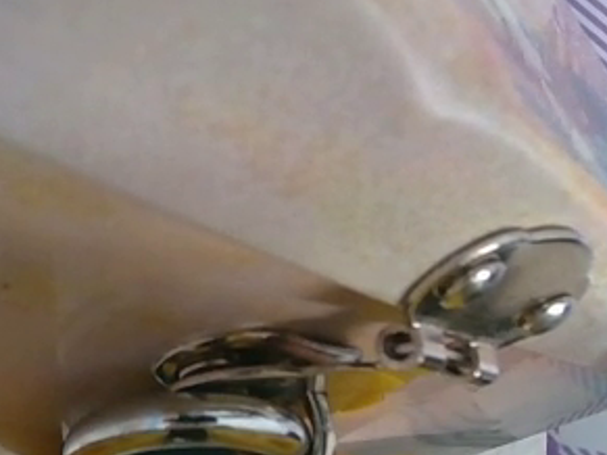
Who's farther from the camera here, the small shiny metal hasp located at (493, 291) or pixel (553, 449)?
pixel (553, 449)
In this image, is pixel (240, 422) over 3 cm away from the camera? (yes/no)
Yes.
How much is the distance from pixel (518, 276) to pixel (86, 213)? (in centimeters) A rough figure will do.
3
